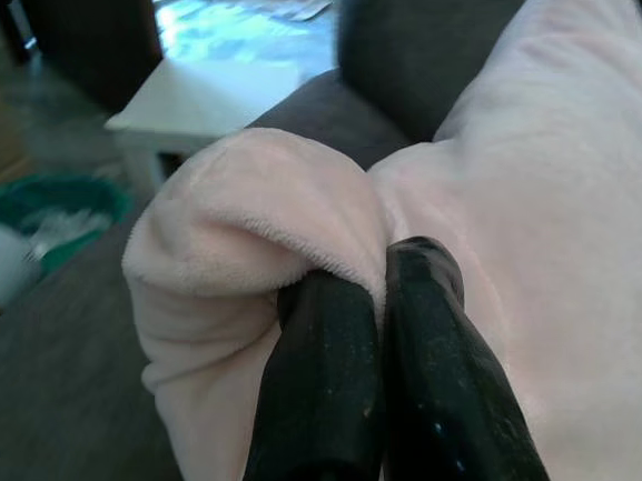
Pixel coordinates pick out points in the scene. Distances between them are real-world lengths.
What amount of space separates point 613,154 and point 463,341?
0.139m

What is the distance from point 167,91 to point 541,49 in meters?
0.878

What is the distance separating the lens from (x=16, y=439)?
25.5cm

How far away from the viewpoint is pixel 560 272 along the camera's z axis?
0.119 m

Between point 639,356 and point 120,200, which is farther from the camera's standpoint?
point 120,200

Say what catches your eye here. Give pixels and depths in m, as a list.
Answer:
- pillow (267, 207): 0.077 m

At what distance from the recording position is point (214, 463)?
11.2 cm

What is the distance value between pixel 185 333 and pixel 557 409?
0.087 meters

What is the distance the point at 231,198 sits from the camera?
0.256 feet

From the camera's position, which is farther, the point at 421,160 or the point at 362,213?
the point at 421,160

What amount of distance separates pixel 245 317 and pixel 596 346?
0.282 feet

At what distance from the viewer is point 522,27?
0.890 feet

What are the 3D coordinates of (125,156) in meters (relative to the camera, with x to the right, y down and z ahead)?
(-0.401, -0.174, 0.928)

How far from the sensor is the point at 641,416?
104 millimetres

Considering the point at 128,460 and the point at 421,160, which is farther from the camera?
the point at 128,460

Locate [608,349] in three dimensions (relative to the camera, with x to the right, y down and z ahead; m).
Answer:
(0.071, 0.027, 0.109)

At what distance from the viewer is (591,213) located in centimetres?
13.4

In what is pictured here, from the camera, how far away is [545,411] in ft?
0.324
